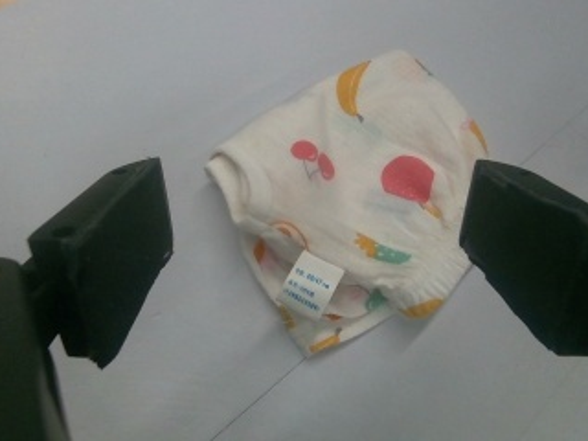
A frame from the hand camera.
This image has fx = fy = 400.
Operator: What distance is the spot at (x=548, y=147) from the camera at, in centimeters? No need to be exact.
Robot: It's 26cm away.
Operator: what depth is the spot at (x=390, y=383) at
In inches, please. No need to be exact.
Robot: That's 7in.
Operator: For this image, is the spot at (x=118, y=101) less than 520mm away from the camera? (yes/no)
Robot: yes
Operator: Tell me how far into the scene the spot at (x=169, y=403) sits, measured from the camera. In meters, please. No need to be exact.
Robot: Estimated at 0.18m.
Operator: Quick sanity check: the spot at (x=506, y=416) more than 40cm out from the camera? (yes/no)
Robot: no
